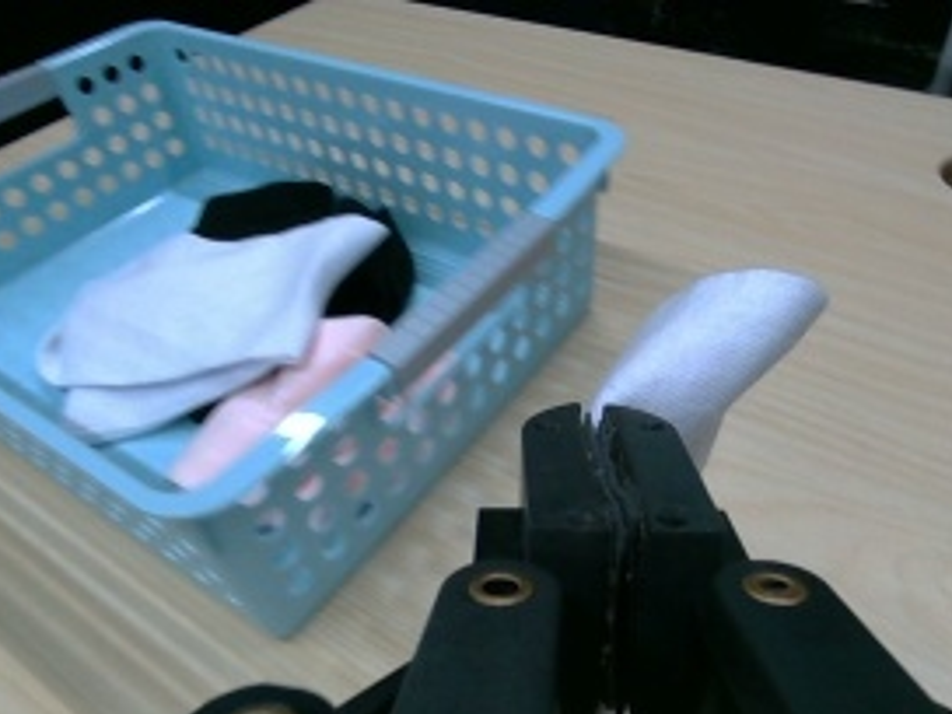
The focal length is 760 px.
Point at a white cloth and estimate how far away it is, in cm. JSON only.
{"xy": [183, 323], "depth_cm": 30.4}
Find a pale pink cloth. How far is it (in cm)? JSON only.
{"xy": [243, 418], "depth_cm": 28.1}
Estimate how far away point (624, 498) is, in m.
0.089
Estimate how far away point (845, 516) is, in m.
0.256
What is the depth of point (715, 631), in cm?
7.2
